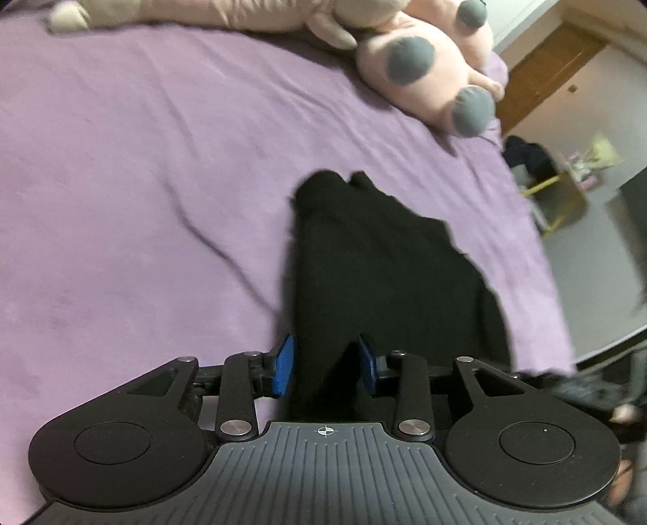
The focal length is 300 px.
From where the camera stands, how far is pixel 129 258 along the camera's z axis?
16.1 centimetres

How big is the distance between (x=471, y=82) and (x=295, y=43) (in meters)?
0.375

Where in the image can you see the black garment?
[384, 263]

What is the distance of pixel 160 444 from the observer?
0.163ft

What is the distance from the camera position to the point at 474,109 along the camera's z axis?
450 mm

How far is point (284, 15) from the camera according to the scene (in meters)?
0.372

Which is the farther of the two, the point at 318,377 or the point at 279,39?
the point at 279,39

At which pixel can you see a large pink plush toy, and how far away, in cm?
(425,68), 39.8 cm

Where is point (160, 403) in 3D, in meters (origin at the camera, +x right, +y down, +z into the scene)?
(-0.042, 0.035, 0.064)

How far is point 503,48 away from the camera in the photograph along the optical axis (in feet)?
4.389

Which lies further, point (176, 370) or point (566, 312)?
point (566, 312)

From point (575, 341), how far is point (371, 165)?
186.6 centimetres

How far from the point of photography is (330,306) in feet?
0.550

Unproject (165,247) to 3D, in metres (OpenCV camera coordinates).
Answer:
(-0.103, -0.012, 0.178)

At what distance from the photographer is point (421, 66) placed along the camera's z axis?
15.49 inches

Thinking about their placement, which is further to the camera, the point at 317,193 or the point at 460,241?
the point at 460,241

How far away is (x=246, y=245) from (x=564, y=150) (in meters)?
2.772

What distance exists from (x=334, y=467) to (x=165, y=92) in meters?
0.335

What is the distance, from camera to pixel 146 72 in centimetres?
24.3
